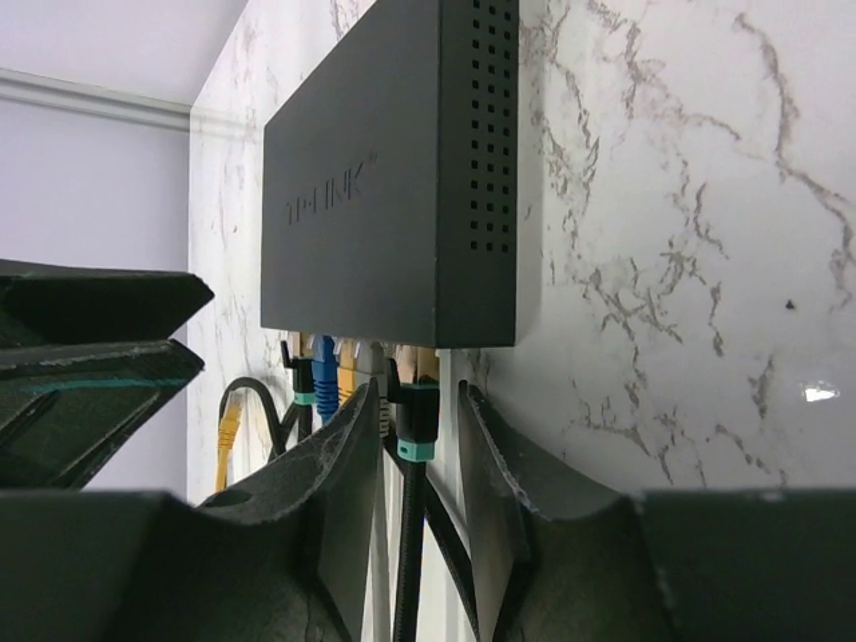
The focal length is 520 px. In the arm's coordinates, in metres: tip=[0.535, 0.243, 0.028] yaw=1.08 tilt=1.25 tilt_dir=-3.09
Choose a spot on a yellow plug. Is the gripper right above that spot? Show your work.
Yellow plug: pixel (230, 421)
Going straight down, the gripper lands at: (418, 395)
Offset right in the image ≈ -0.285 m
Offset up in the image ≈ -0.033 m
Image right, in the arm's axes = (cos(yaw), sin(yaw)) = (cos(1.08), sin(1.08)) = (0.471, 0.882)
Image up, in the arm's axes = (-sin(yaw), cos(yaw)) = (-0.882, 0.471)
Move = offset right × image right + offset up × image up = -0.285 × (0.471, 0.882) + (-0.033) × (-0.882, 0.471) = (-0.105, -0.267) m
Target = tip + move = (0.535, 0.243) + (-0.105, -0.267) = (0.430, -0.024) m
Length of the move = √((-0.105)² + (-0.267)²) = 0.287 m
Lined up (within 0.02 m)? 0.287 ≥ 0.02, so no
